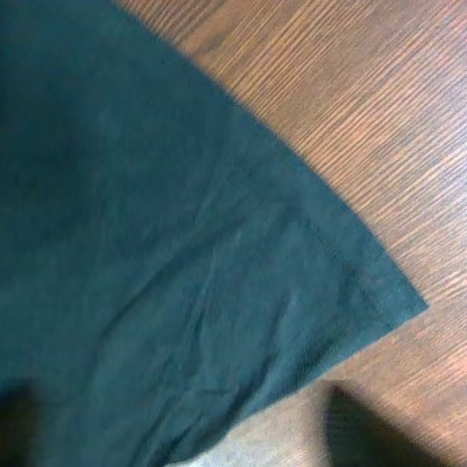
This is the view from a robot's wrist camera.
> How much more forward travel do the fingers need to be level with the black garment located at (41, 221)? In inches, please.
8.4
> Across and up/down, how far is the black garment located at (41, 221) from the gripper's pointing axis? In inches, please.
left by 3.9 / down by 1.7
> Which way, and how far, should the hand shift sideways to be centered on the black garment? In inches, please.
left by 3.9
